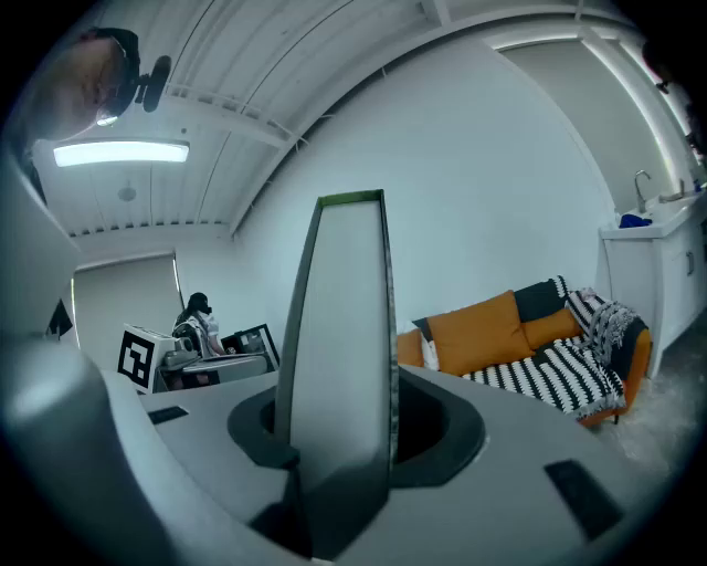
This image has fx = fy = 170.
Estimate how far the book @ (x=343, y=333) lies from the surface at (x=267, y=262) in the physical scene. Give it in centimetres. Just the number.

229

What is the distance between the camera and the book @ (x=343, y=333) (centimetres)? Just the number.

9

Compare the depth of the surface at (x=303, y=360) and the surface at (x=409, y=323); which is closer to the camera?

surface at (x=303, y=360)

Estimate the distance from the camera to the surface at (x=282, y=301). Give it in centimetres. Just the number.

201

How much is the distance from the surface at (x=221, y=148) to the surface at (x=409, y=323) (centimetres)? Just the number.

245

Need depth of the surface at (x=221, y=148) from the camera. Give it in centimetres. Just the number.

118

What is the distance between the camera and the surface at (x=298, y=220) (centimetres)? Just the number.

163

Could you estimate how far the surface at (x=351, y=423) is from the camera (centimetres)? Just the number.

6

